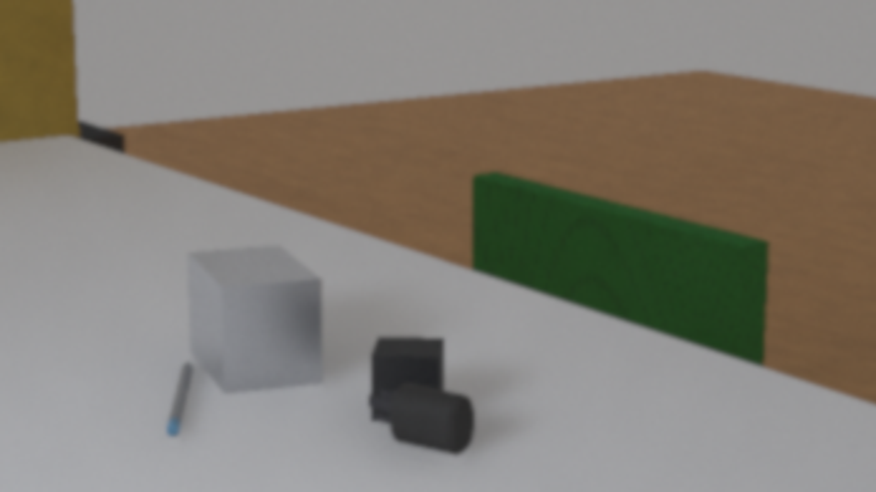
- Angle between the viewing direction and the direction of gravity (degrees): 77
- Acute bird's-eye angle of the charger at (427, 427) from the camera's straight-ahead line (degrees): 56
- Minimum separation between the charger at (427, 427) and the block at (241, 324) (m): 0.097
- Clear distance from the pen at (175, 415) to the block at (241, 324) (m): 0.008
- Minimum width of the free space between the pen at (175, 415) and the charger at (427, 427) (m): 0.106
